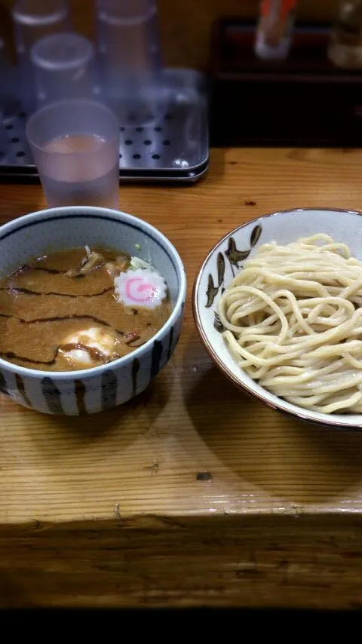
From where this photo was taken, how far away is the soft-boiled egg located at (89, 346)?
0.706 m
